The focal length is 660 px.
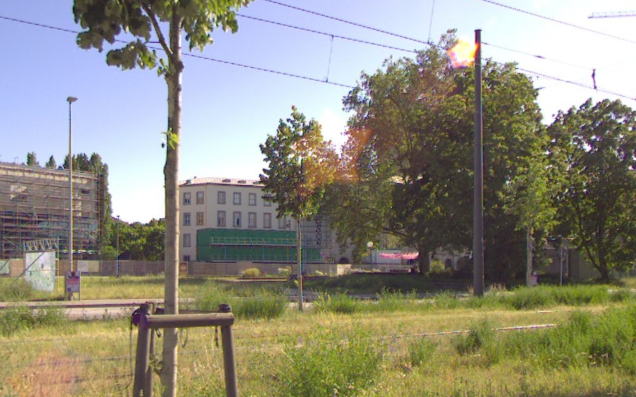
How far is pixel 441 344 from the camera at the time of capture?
10859 mm

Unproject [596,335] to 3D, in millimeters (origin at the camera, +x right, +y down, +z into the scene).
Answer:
(4037, 1957, 10246)

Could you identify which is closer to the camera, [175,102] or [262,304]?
[175,102]

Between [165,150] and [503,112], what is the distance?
46.8 meters

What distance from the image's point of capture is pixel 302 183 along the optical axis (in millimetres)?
19751

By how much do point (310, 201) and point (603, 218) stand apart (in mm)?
53794

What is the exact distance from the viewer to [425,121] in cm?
5184

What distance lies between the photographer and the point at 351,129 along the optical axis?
65.9 meters

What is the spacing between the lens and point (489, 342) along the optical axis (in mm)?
9933

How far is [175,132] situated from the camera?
4295 mm

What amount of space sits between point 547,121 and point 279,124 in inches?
1392

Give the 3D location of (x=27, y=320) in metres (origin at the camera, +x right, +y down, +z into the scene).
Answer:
(-5.84, 2.35, 12.44)

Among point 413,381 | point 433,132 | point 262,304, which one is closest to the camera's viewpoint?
point 413,381

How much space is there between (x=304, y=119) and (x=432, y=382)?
536 inches

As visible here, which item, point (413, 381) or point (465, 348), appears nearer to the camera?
point (413, 381)

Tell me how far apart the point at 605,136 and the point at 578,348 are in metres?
55.5

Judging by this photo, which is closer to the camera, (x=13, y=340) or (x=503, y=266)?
(x=13, y=340)

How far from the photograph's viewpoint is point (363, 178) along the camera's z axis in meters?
63.8

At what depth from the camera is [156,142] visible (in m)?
4.20

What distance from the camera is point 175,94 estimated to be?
170 inches

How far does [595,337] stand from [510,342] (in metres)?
1.16

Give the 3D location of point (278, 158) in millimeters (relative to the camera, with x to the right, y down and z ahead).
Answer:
(-1277, -1201, 20560)

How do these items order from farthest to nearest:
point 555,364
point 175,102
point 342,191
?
point 342,191, point 555,364, point 175,102
